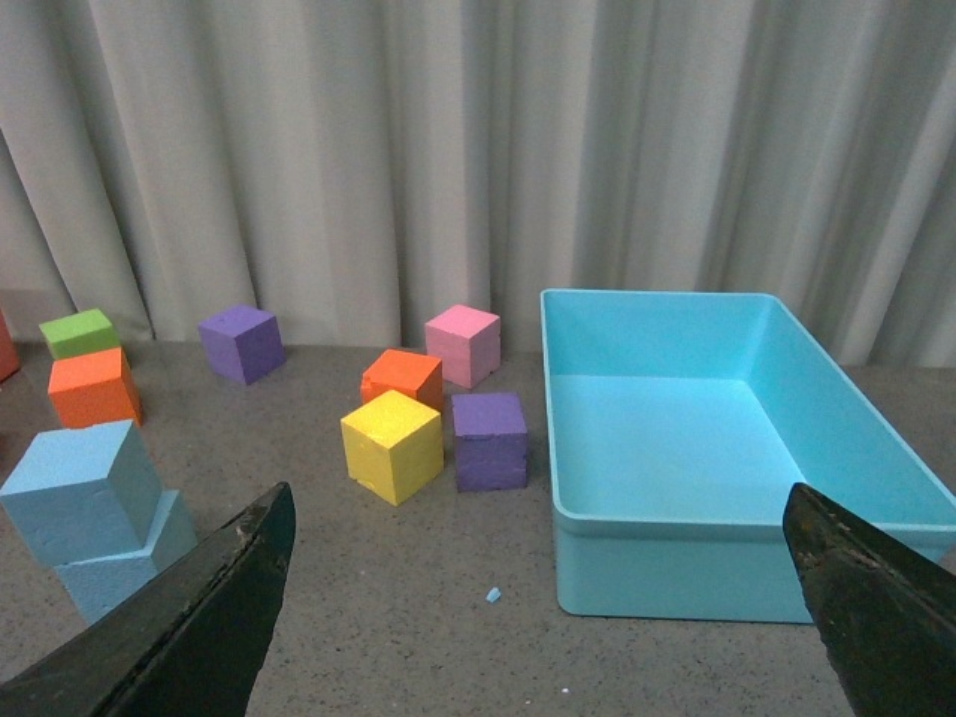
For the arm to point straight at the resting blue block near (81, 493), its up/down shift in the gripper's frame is 6 in down.
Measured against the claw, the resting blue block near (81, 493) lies left.
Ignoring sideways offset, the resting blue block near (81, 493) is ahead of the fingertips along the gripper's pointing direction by 7 in.
